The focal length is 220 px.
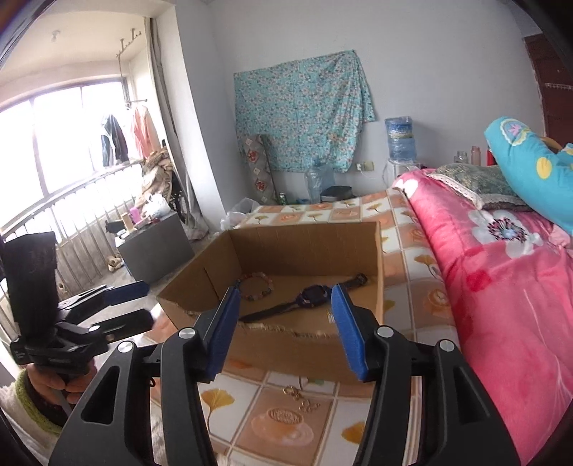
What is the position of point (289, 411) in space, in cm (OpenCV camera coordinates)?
(0.6, 20.8, 20.2)

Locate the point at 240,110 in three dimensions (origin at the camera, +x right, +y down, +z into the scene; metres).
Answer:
(-0.442, -1.269, 1.930)

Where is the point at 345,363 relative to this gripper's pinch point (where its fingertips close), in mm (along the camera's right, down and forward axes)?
(62, 93, 63)

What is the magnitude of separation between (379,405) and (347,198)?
1.77 meters

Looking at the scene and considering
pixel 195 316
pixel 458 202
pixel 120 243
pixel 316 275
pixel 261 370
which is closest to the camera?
pixel 195 316

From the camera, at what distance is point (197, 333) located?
72 millimetres

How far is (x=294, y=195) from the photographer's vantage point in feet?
7.35

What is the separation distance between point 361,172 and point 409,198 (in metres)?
1.45

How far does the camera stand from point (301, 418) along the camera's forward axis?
0.626 ft

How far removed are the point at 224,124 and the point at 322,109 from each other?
3.020 feet

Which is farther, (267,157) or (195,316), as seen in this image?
(267,157)

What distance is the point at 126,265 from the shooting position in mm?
1300

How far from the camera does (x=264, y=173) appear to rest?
6.637ft

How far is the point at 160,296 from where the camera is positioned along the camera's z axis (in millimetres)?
281

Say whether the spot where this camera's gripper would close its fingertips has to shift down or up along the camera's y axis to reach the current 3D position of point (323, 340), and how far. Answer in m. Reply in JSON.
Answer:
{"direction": "down", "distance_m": 0.057}

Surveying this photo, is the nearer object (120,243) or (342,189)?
(120,243)

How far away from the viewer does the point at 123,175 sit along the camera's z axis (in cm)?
210.1

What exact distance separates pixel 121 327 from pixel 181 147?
194.0 centimetres

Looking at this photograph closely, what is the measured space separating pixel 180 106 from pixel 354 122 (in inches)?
60.36

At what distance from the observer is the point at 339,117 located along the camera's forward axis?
5.694 feet

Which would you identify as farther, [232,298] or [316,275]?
[316,275]

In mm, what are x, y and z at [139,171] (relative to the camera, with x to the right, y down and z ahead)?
(-1863, -845, 2308)

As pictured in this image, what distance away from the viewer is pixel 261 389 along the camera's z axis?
237 mm

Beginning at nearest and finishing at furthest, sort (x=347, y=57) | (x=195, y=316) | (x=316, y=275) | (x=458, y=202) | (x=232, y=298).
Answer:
(x=232, y=298)
(x=195, y=316)
(x=316, y=275)
(x=458, y=202)
(x=347, y=57)

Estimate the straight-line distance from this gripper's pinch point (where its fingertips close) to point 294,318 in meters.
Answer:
0.23

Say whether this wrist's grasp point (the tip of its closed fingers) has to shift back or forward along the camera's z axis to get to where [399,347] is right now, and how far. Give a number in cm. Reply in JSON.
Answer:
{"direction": "back", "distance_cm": 6.5}

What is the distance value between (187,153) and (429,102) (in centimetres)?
223.1
